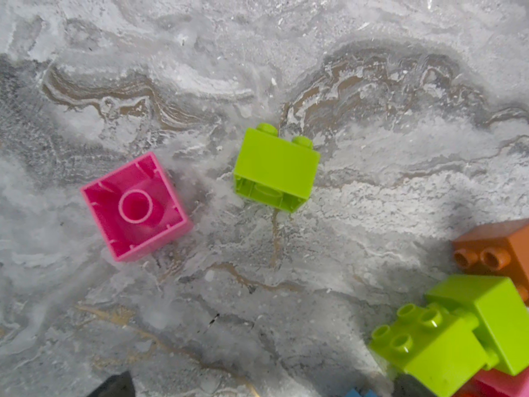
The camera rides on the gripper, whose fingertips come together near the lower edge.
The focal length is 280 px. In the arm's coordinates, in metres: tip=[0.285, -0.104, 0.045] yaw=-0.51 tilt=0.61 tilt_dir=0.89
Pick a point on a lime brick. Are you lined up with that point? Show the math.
Lime brick: at (275, 164)
Going straight down, the gripper lands at: (254, 358)
Gap right in the image: about 0.007 m
Gap up in the image: about 0.078 m
Image right, in the arm's axes = (cos(yaw), sin(yaw)) = (cos(-0.51), sin(-0.51)) = (0.873, -0.488)
Image up, in the arm's axes = (-sin(yaw), cos(yaw)) = (0.488, 0.873)
Move = gap right * image right + gap up * image up = 0.007 * (0.873, -0.488) + 0.078 * (0.488, 0.873) = (0.044, 0.065) m
New position = tip + move = (0.285, -0.104) + (0.044, 0.065) = (0.329, -0.039) m
Length of the move = sqrt(0.044^2 + 0.065^2) = 0.078 m
Lined up (within 0.02 m)? 0.078 >= 0.02, so no
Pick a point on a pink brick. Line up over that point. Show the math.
Pink brick: at (140, 216)
Going straight down, the gripper lands at: (254, 358)
Gap right in the image: about -0.049 m
Gap up in the image: about 0.061 m
Image right, in the arm's axes = (cos(yaw), sin(yaw)) = (cos(-0.51), sin(-0.51)) = (0.873, -0.488)
Image up, in the arm's axes = (-sin(yaw), cos(yaw)) = (0.488, 0.873)
Move = gap right * image right + gap up * image up = -0.049 * (0.873, -0.488) + 0.061 * (0.488, 0.873) = (-0.013, 0.077) m
New position = tip + move = (0.285, -0.104) + (-0.013, 0.077) = (0.272, -0.027) m
Length of the move = sqrt((-0.013)^2 + 0.077^2) = 0.078 m
Lined up before moving (within 0.02 m)? 0.078 >= 0.02, so no
